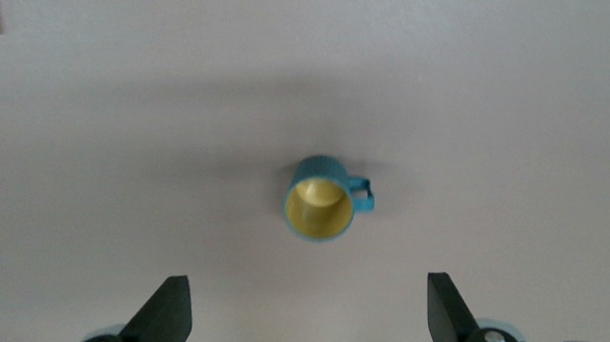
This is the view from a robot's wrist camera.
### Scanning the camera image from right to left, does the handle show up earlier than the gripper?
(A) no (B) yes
B

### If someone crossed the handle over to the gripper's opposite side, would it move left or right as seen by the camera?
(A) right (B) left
B

